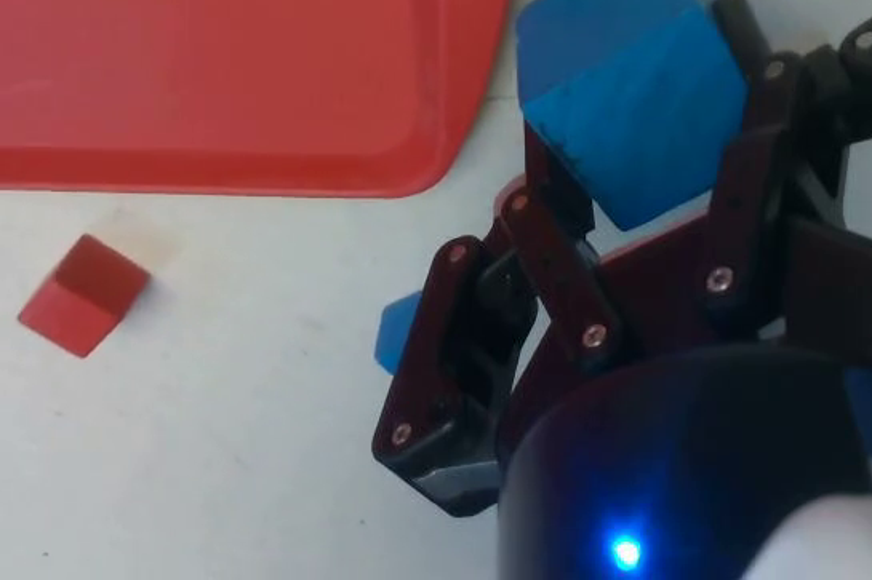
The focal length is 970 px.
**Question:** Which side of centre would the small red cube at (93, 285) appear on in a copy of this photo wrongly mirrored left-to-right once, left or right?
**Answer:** right

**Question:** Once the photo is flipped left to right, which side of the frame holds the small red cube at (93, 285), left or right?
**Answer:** right

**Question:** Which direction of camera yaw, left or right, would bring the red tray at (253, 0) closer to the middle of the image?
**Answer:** left

